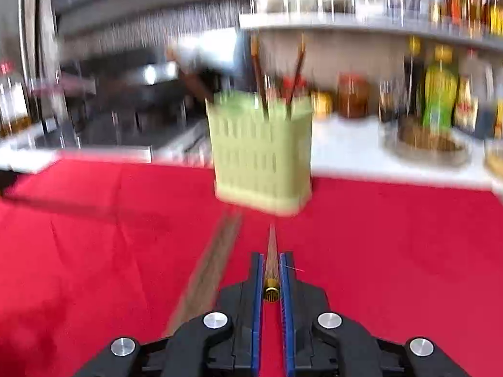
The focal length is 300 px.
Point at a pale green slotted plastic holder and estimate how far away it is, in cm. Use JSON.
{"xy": [259, 159], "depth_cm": 39.7}
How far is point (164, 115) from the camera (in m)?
0.79
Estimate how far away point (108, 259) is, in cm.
32.2
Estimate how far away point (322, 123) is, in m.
0.81
